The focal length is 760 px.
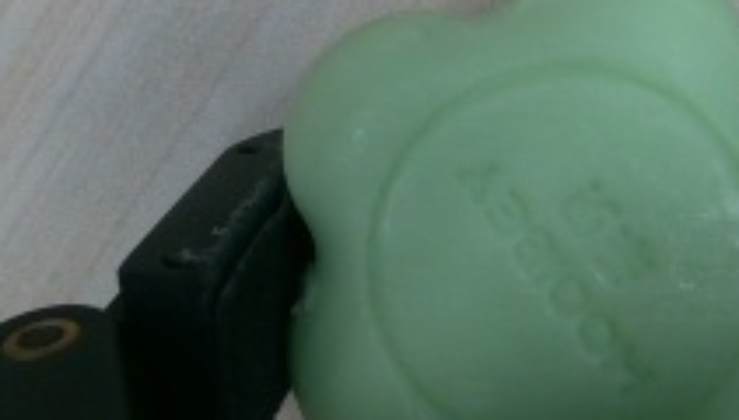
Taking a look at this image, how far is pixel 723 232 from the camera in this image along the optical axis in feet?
0.22

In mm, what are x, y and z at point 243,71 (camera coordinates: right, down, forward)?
(-18, -20, 113)

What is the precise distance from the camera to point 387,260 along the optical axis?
0.07 m

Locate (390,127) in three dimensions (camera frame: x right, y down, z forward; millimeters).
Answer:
(2, -8, 73)

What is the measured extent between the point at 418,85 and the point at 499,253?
0.02m

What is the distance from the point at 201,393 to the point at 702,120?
5.2cm

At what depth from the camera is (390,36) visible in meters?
0.08

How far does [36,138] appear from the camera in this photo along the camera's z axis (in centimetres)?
12.1

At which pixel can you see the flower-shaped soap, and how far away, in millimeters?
[579, 264], 69 millimeters

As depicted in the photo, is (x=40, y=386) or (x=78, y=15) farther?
(x=78, y=15)

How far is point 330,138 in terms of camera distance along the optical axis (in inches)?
2.99

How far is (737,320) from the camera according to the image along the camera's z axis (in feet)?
0.22

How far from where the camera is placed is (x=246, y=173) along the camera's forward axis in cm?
8.5

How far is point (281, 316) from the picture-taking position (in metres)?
0.08
